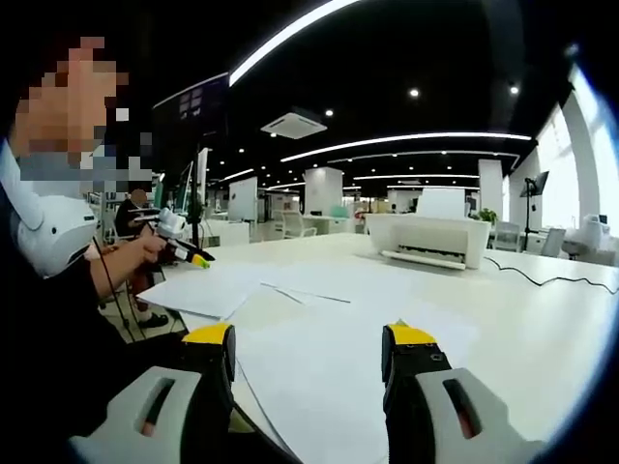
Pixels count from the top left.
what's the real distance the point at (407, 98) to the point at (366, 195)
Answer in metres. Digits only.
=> 3.23
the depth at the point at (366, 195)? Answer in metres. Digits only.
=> 5.58
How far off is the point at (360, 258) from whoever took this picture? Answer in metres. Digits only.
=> 0.65
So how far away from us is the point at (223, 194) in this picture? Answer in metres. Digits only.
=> 5.20
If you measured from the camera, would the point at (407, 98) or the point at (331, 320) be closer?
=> point at (331, 320)
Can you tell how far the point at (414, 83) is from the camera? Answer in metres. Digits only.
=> 2.14
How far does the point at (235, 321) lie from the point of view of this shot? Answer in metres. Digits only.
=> 0.25
